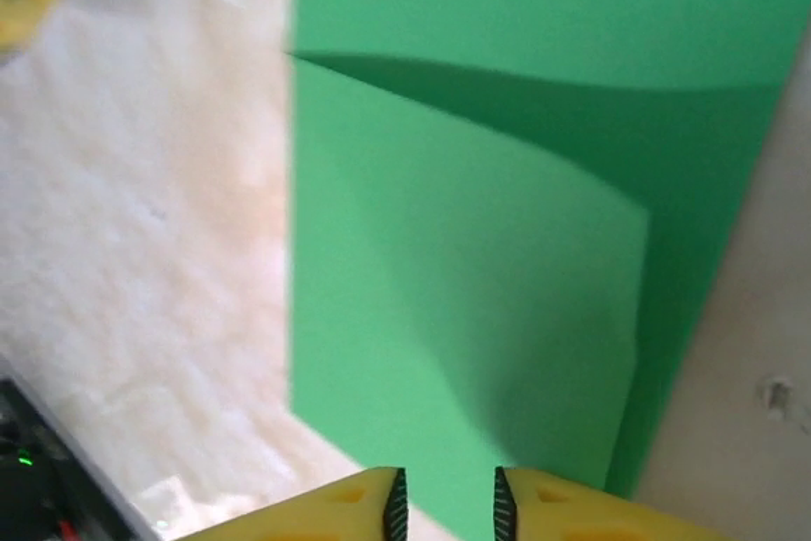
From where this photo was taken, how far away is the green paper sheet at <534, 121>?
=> roughly 3.4 inches
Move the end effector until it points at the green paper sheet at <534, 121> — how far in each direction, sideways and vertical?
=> right by 0.5 inches, then up by 2.3 inches
